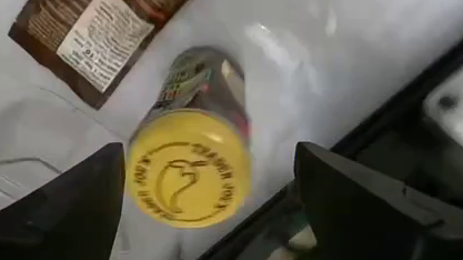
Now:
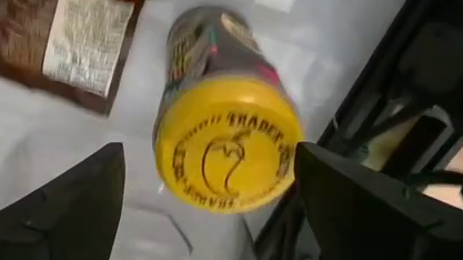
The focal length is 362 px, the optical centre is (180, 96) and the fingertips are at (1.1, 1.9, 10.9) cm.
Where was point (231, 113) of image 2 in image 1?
[198, 143]
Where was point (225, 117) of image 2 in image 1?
[192, 145]
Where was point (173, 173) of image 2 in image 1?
[134, 175]
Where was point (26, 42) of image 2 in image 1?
[52, 22]
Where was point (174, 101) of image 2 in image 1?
[157, 118]
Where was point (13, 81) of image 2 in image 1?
[26, 51]
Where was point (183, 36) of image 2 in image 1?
[186, 66]
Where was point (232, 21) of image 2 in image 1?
[230, 70]
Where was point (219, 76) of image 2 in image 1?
[199, 111]
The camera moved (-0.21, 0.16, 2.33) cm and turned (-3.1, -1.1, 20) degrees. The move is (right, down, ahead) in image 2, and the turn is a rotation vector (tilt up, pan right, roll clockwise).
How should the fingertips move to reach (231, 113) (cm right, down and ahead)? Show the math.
In image 1: (198, 143)
Lens distortion: small
Without the rotation = (198, 143) rotated by (3.1, 1.1, -20) degrees = (216, 114)
Parallax in x = 216 - 231 = -15 px
Pixels from centre = 216 - 180 = 36 px
Depth = (focal length * move right - pixels from centre * move ahead) / parallax = (362 * (-0.21) - 36 * 2.33) / (-15) = (-76.02 - 83.88) / (-15) = -159.9 / (-15) = 10.7 cm
Right of the camera = (x - centre x) * depth / focal length = (231 - 180) * 10.7 / 362 = 1.5 cm
Down from the camera = (y - centre y) * depth / focal length = (113 - 96) * 10.7 / 362 = 0.5 cm
From the fingertips = (right, down, depth) - fingertips = (1.5, 0.5, 10.7) - (1.1, 1.9, 10.9) = (0.4, -1.4, -0.2) cm
Would the fingertips close on that exact spot? maybe
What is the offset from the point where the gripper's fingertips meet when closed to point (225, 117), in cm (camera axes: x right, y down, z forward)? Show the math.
In image 1: (192, 145)
Lens distortion: small
Without the rotation = (192, 145) rotated by (3.1, 1.1, -20) degrees = (211, 117)
Parallax in x = 211 - 225 = -14 px
Pixels from centre = 211 - 180 = 31 px
Depth = (focal length * move right - pixels from centre * move ahead) / parallax = (362 * (-0.21) - 31 * 2.33) / (-14) = (-76.02 - 72.23) / (-14) = -148.25 / (-14) = 10.6 cm
Right of the camera = (x - centre x) * depth / focal length = (225 - 180) * 10.6 / 362 = 1.3 cm
Down from the camera = (y - centre y) * depth / focal length = (117 - 96) * 10.6 / 362 = 0.6 cm
From the fingertips = (right, down, depth) - fingertips = (1.3, 0.6, 10.6) - (1.1, 1.9, 10.9) = (0.2, -1.3, -0.3) cm
Would the fingertips close on that exact spot? maybe
